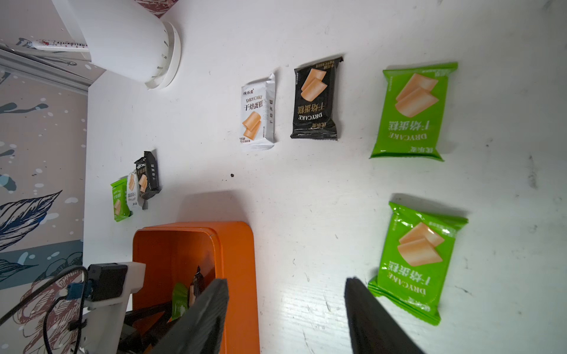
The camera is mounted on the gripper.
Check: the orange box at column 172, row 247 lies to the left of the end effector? yes
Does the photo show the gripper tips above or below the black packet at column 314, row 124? below
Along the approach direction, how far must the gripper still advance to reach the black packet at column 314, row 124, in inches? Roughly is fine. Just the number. 6
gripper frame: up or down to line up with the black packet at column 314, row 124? up
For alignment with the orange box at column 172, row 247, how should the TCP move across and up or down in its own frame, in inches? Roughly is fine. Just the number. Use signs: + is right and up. [-7, -6]
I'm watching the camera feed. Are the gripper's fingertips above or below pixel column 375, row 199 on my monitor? below
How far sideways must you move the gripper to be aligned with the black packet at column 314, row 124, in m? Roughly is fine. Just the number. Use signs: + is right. +0.03
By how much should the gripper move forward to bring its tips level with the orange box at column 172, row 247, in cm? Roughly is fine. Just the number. 18
